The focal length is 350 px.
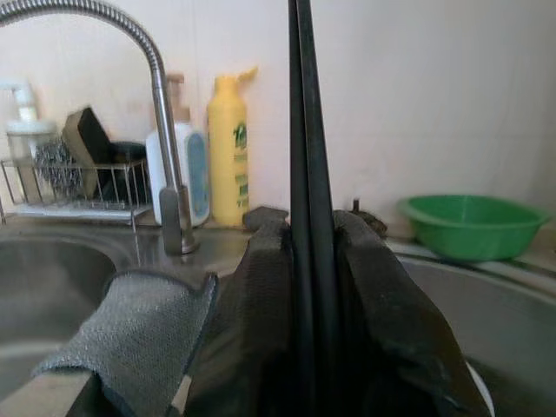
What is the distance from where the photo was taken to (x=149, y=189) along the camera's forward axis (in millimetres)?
472

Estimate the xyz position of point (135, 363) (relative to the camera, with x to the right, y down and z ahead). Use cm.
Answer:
(-10.4, 11.6, 25.6)

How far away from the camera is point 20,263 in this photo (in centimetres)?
45.0

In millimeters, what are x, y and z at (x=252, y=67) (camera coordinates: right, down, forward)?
(-33, -178, 458)

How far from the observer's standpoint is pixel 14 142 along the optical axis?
0.480 m

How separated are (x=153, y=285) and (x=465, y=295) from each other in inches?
12.06

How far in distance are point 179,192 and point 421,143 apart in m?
0.312

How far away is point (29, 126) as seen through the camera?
470 mm

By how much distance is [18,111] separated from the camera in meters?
0.502

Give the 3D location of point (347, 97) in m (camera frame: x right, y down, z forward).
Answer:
(0.091, -0.138, 0.455)

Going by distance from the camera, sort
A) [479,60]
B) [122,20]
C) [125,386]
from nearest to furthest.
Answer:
[125,386] < [122,20] < [479,60]

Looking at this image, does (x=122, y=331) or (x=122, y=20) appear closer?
(x=122, y=331)

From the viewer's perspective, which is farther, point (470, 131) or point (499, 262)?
point (470, 131)

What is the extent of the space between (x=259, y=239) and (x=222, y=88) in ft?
1.285

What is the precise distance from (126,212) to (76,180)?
0.257 feet

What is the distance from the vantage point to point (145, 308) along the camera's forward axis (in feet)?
0.949

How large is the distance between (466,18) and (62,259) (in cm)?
57.6

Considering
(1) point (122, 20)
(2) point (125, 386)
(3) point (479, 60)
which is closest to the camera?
(2) point (125, 386)

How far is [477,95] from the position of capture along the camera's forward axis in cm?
43.7

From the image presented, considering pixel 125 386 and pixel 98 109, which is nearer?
pixel 125 386

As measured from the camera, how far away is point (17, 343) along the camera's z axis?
450mm

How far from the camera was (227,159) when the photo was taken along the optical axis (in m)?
0.446

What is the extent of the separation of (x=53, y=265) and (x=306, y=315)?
478 mm
